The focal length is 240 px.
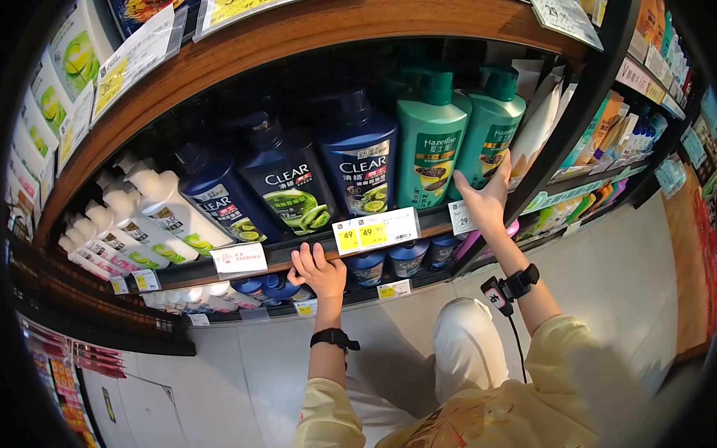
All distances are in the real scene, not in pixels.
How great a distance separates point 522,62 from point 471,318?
449 millimetres

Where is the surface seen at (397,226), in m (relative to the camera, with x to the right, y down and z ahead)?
(0.058, 0.003, 0.353)

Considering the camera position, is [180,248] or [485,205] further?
[180,248]

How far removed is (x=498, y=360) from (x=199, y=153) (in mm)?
606

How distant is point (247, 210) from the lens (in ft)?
0.960

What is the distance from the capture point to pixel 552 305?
0.241 meters

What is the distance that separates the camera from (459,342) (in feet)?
1.279

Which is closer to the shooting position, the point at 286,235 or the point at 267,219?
the point at 267,219

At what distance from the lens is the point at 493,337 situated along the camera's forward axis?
0.387 metres

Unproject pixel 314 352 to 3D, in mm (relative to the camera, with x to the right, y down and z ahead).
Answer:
(-70, 198, 326)

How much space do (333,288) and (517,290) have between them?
296 millimetres

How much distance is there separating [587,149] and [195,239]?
0.755 m

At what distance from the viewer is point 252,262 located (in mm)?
356

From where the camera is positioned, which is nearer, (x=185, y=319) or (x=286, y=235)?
(x=286, y=235)

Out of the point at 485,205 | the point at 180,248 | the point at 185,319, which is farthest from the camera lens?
the point at 185,319

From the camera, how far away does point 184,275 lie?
0.370m

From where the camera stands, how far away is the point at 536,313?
0.819 ft

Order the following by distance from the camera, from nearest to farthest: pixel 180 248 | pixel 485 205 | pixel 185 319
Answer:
1. pixel 485 205
2. pixel 180 248
3. pixel 185 319

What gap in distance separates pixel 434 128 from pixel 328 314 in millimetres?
322

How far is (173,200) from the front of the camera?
0.779 feet

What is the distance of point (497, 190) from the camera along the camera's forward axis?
0.302 m

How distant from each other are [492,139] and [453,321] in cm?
33.9

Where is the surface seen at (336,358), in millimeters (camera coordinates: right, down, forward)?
(-35, 203, 320)
